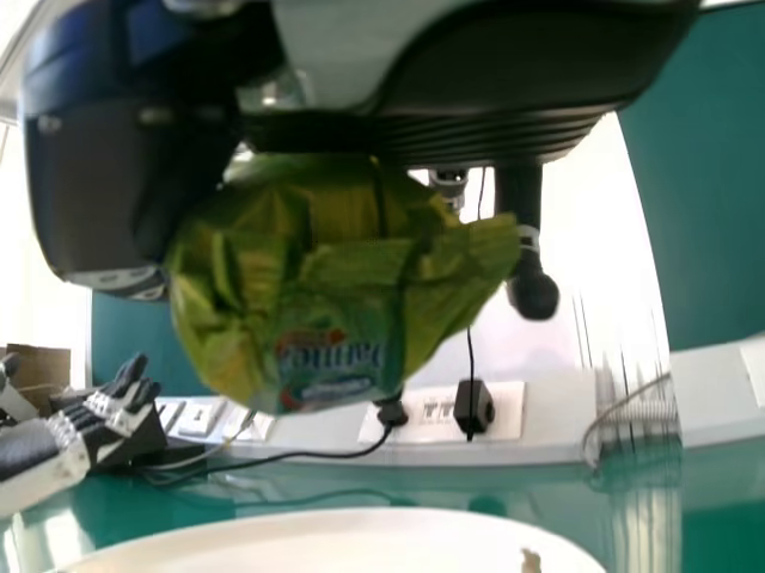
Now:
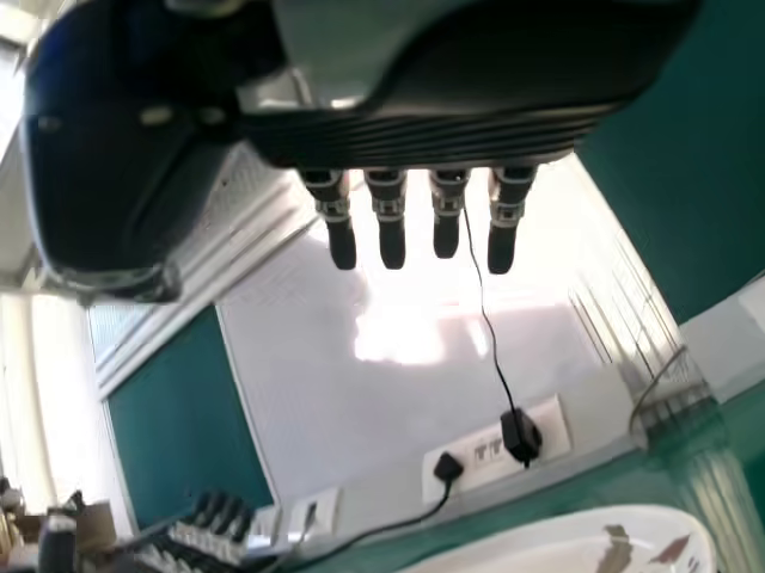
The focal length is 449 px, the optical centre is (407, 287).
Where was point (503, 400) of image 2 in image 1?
[466, 366]
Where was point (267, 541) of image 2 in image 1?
[202, 429]
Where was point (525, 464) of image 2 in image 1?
[468, 437]
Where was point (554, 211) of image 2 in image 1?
[584, 192]
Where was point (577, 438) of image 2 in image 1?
[529, 429]
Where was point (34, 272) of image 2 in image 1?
hidden
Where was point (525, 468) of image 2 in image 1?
[467, 440]
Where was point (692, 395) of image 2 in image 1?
[659, 426]
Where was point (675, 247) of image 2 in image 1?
[695, 272]
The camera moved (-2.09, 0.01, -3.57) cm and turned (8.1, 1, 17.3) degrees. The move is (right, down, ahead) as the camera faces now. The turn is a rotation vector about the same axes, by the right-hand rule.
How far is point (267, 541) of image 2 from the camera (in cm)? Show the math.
Match in image 1: (202, 429)
Lens distortion: too large to triangulate
Depth by eye ≈ 76.1 cm
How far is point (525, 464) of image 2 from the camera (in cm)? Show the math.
Match in image 1: (468, 437)
Lens distortion: too large to triangulate
Depth by eye ≈ 52.5 cm
